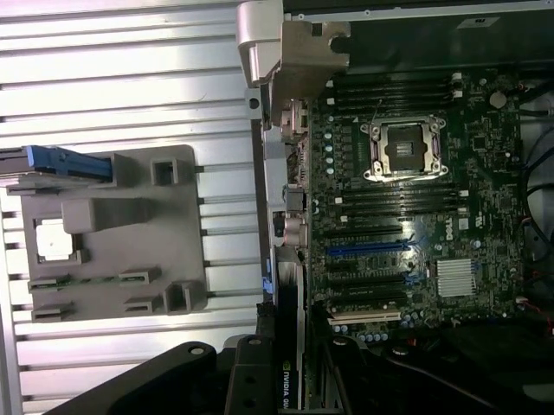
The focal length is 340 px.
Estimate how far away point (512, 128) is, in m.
0.406
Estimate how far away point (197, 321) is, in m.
0.435
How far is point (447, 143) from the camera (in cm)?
40.6
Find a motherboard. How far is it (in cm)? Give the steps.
Location: (410, 168)
Edges: (407, 73), (419, 327)
Apparent size = sqrt((419 - 407)^2 + (327 - 73)^2) = 254 px
Physical size ≈ 30.6 cm
Depth = focal length * physical size / apparent size = 340 * 30.6 / 254 = 41.0 cm
